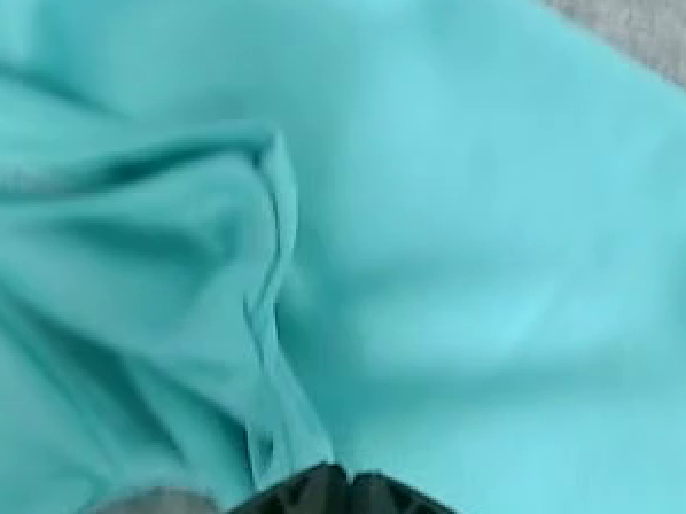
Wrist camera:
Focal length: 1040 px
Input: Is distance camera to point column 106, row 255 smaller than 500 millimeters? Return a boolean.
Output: True
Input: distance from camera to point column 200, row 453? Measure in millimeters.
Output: Around 203 millimeters.
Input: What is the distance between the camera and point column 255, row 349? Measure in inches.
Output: Around 8 inches.
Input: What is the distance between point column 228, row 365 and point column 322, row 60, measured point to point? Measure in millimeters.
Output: Around 76 millimeters.
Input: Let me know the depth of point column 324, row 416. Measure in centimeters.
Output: Around 20 centimeters.
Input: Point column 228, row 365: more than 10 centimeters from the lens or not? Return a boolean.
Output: True
